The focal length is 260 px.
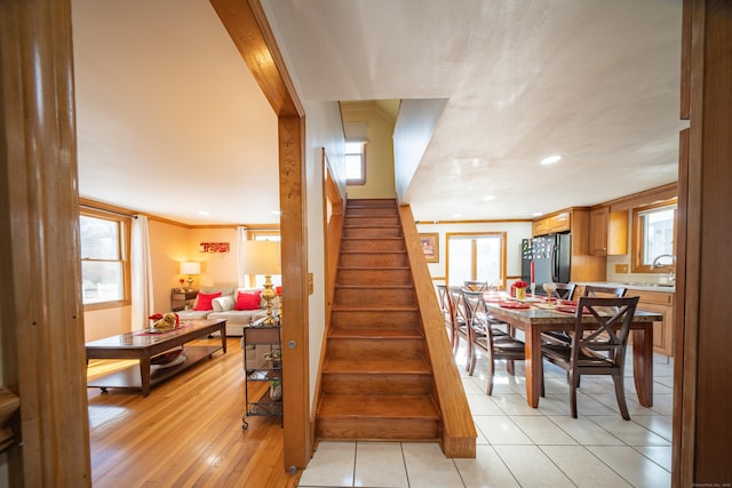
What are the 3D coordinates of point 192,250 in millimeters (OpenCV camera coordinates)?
(-4101, 162, 6223)

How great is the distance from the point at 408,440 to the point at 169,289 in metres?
5.93

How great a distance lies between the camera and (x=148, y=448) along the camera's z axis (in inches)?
72.8

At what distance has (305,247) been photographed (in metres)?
1.56

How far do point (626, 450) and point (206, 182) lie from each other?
15.0 ft

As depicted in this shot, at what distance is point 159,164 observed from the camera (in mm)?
2730

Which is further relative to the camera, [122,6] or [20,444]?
[122,6]

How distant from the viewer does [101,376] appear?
2994mm

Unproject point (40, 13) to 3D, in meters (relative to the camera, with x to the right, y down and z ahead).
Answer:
(-0.45, -0.32, 0.36)

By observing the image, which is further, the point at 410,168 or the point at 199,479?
the point at 410,168

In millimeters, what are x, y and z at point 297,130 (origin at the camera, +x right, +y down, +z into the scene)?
(-395, -656, 1524)

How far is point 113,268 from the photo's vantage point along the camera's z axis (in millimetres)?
4676

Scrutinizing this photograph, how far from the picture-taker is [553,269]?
195 inches

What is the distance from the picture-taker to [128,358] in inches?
103

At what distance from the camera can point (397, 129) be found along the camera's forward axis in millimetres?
4238

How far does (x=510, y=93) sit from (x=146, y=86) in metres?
2.13

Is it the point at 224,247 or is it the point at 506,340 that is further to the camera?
the point at 224,247

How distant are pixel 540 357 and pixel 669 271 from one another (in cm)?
333

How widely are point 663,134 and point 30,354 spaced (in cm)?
335

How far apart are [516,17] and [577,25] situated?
0.26 metres

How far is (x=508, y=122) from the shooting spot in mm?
1839

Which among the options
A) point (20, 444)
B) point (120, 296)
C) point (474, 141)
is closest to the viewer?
point (20, 444)

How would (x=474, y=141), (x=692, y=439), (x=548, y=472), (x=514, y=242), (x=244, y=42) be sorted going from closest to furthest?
(x=692, y=439), (x=244, y=42), (x=548, y=472), (x=474, y=141), (x=514, y=242)
